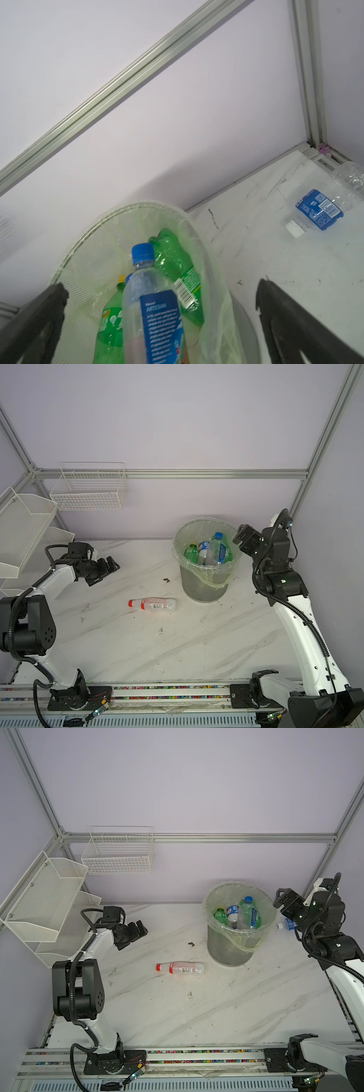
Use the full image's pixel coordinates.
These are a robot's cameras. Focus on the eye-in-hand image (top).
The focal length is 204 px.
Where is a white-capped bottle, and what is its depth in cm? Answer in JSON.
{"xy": [319, 210], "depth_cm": 39.7}
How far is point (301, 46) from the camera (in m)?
0.404
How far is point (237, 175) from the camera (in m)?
0.606
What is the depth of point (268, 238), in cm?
45.2
